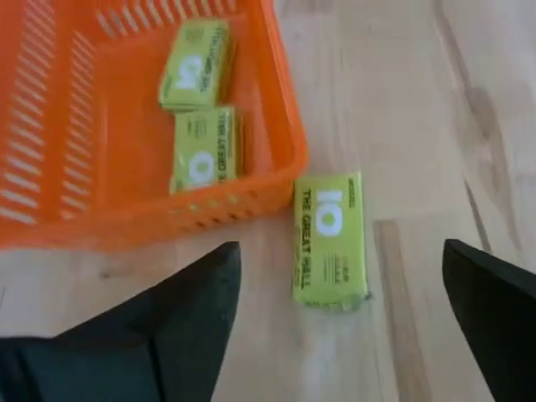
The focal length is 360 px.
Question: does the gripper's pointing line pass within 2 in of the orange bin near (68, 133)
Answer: nope

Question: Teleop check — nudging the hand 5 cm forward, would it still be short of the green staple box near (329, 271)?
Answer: nope

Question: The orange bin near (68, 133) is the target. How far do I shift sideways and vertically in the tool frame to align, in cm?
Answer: left 12.6, then up 2.6

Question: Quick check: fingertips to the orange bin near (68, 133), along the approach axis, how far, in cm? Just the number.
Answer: 7.2

